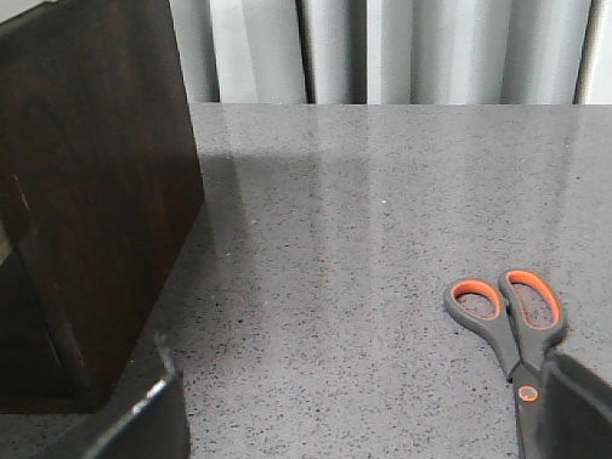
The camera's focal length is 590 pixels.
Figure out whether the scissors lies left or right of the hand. right
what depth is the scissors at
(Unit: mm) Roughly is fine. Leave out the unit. 374
